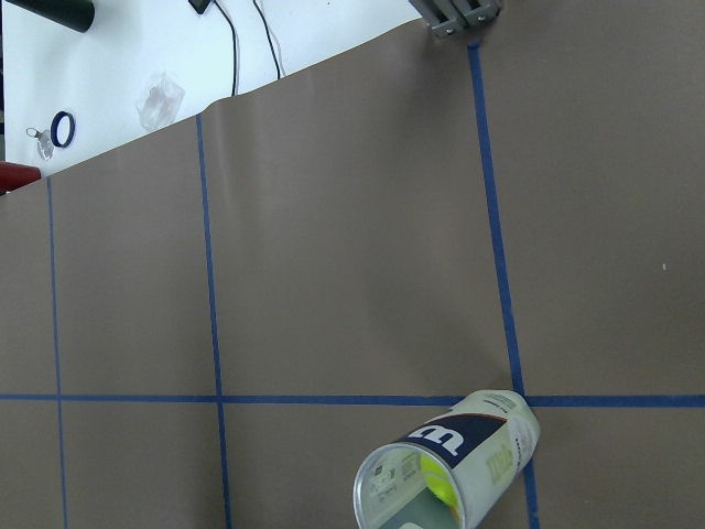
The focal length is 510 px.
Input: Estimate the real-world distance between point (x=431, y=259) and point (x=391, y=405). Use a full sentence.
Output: Going straight from point (x=431, y=259) to point (x=391, y=405) covers 16cm.
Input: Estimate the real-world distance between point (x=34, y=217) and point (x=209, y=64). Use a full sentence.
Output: Going straight from point (x=34, y=217) to point (x=209, y=64) covers 44cm.
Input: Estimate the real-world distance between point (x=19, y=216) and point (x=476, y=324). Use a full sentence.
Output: Going straight from point (x=19, y=216) to point (x=476, y=324) covers 91cm.
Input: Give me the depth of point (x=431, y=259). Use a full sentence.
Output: The z-distance from the camera to point (x=431, y=259) is 53cm.
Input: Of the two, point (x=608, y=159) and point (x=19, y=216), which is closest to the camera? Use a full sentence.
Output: Checking point (x=608, y=159) against point (x=19, y=216), the one with less depth is point (x=608, y=159).
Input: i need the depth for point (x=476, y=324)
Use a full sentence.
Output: The range from the camera to point (x=476, y=324) is 50cm.
